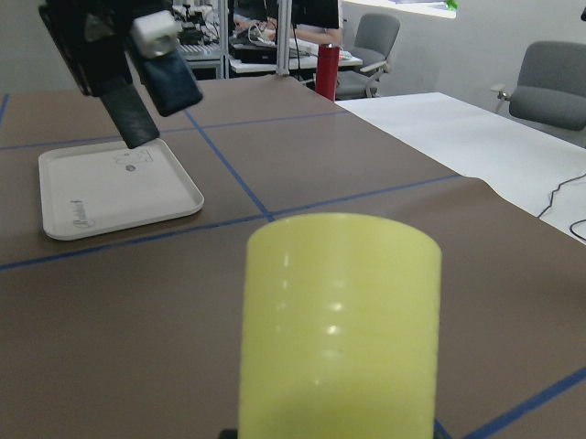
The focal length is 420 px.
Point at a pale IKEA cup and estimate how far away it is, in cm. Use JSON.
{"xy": [341, 324], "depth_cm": 11.5}
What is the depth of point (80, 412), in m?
0.360
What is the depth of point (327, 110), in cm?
110.9
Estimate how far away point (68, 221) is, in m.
0.601
